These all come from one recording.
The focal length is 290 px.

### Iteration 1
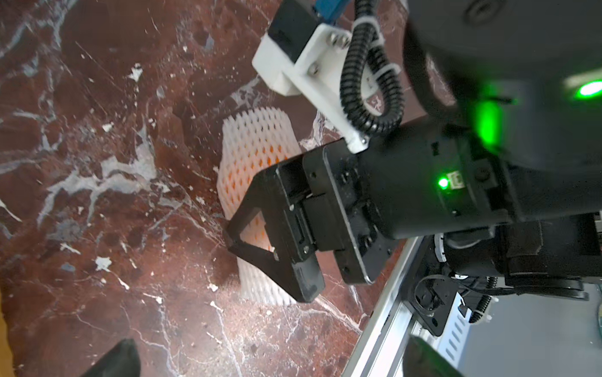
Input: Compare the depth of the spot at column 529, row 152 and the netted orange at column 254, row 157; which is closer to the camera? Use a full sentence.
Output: Between the spot at column 529, row 152 and the netted orange at column 254, row 157, the one that comes first in depth is the spot at column 529, row 152.
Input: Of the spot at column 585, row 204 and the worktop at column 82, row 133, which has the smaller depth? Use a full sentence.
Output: Between the spot at column 585, row 204 and the worktop at column 82, row 133, the one more in the foreground is the spot at column 585, row 204.
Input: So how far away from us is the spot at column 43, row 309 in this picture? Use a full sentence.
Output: Seen from the camera, the spot at column 43, row 309 lies at a depth of 16.5 cm.

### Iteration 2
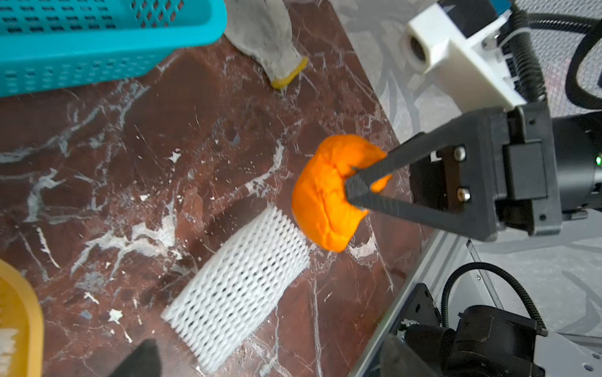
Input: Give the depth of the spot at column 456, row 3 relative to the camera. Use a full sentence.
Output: The z-distance from the camera to the spot at column 456, row 3 is 19.0 cm.
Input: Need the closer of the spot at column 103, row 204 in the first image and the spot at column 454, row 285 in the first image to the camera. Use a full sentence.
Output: Of the spot at column 454, row 285 in the first image and the spot at column 103, row 204 in the first image, the one nearer the lens is the spot at column 103, row 204 in the first image.

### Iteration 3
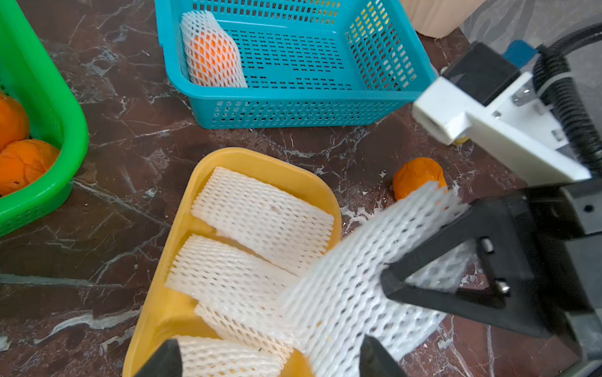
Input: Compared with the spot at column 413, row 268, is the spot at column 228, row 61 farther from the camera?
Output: yes
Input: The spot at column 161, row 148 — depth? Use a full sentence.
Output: As far as I can tell, the spot at column 161, row 148 is 34.1 cm from the camera.
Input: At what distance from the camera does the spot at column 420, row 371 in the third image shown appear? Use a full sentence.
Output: The z-distance from the camera to the spot at column 420, row 371 in the third image shown is 35.4 cm.
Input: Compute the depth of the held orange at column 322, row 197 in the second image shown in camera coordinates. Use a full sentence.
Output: The held orange at column 322, row 197 in the second image shown appears at a camera distance of 19.1 cm.

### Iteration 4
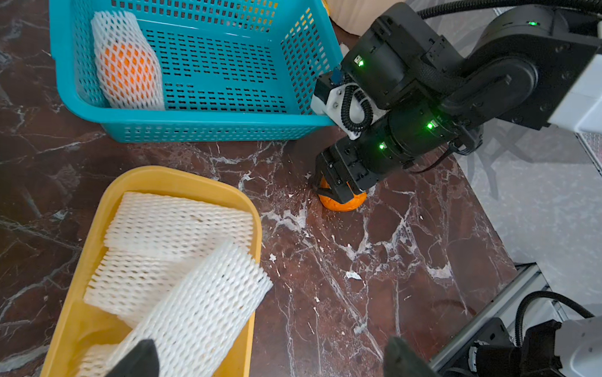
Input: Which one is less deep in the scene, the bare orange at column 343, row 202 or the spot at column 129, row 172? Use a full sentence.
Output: Of the bare orange at column 343, row 202 and the spot at column 129, row 172, the shallower in depth is the spot at column 129, row 172.
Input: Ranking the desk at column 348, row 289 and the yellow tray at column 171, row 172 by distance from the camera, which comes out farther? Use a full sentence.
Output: Seen from the camera, of the desk at column 348, row 289 and the yellow tray at column 171, row 172 the further one is the desk.
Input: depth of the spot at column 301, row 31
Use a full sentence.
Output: The range from the camera to the spot at column 301, row 31 is 48.0 cm.

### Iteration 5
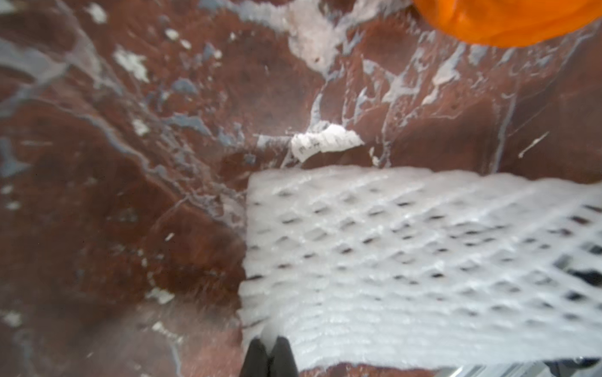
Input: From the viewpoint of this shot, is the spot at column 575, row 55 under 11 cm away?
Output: no
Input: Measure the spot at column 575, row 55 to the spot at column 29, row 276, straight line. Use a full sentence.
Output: distance from the spot at column 575, row 55 to the spot at column 29, row 276 is roughly 21.8 cm
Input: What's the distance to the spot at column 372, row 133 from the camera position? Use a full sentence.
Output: The camera is separated from the spot at column 372, row 133 by 10.8 cm.
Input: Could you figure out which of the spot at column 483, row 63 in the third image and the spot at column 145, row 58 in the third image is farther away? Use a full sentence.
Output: Between the spot at column 483, row 63 in the third image and the spot at column 145, row 58 in the third image, the object deeper in the scene is the spot at column 145, row 58 in the third image.
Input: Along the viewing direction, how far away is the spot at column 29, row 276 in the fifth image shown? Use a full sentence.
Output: The camera is separated from the spot at column 29, row 276 in the fifth image shown by 7.4 cm.
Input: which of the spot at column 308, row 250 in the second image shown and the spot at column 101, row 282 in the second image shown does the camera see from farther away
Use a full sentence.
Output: Of the spot at column 308, row 250 in the second image shown and the spot at column 101, row 282 in the second image shown, the one sitting further away is the spot at column 308, row 250 in the second image shown.
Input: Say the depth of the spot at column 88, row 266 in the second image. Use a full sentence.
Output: The scene depth at the spot at column 88, row 266 in the second image is 21.2 cm.
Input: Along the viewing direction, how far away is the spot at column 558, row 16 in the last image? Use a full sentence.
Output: The camera is separated from the spot at column 558, row 16 in the last image by 7.3 cm.
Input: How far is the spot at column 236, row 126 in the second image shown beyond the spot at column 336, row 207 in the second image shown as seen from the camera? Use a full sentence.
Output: The camera's distance to the spot at column 236, row 126 in the second image shown is greater than its distance to the spot at column 336, row 207 in the second image shown by 14.7 cm.
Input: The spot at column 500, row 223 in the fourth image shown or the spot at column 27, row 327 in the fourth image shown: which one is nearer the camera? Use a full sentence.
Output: From the camera's viewpoint, the closer of the spot at column 500, row 223 in the fourth image shown and the spot at column 27, row 327 in the fourth image shown is the spot at column 27, row 327 in the fourth image shown.
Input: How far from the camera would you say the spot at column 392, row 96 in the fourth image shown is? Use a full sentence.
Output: The spot at column 392, row 96 in the fourth image shown has a depth from the camera of 28.1 cm.
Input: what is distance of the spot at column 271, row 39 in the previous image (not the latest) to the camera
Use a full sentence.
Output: The camera is separated from the spot at column 271, row 39 in the previous image (not the latest) by 52.2 cm.
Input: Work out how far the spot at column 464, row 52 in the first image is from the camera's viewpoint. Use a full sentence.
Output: The image puts the spot at column 464, row 52 in the first image at a depth of 6.5 cm.
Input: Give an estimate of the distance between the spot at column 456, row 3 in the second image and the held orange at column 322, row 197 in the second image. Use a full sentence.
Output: The straight-line distance between the spot at column 456, row 3 in the second image and the held orange at column 322, row 197 in the second image is 13.8 cm.
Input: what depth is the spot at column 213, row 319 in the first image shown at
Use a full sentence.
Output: The spot at column 213, row 319 in the first image shown has a depth from the camera of 22.2 cm.
